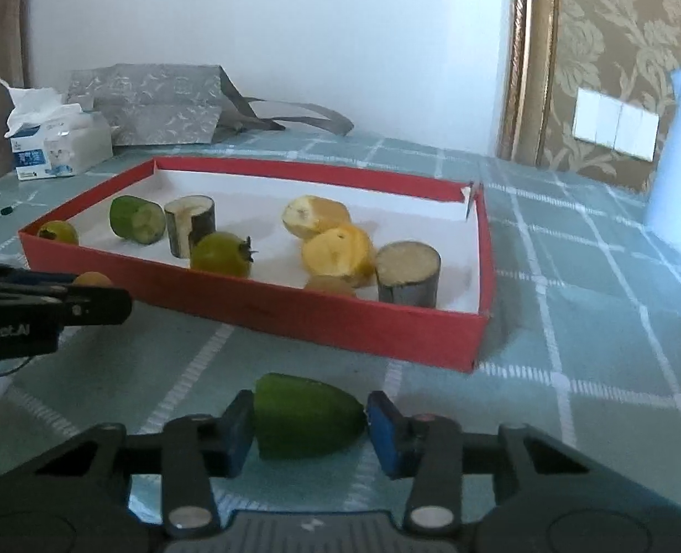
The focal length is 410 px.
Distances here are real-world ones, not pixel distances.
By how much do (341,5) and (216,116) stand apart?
15.02 inches

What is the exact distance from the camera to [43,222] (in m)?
0.262

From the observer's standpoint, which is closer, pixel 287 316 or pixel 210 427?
pixel 210 427

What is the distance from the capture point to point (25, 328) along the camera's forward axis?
101mm

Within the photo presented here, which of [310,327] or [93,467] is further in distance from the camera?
[310,327]

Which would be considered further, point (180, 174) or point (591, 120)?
point (591, 120)

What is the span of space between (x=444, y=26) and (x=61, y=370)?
2.603 feet

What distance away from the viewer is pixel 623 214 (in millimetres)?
444

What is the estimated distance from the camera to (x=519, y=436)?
0.077 m

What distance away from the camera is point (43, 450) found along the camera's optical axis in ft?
0.437

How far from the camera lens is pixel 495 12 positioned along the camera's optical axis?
2.042 feet

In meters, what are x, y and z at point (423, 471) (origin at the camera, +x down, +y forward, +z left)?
(0.035, 0.069, -0.016)

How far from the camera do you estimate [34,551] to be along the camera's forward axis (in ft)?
0.119

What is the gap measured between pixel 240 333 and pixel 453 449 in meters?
0.159

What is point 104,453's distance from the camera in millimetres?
65

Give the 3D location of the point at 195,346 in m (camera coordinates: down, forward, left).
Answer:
(0.036, 0.204, 0.075)

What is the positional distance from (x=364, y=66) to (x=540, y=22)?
1.154 feet
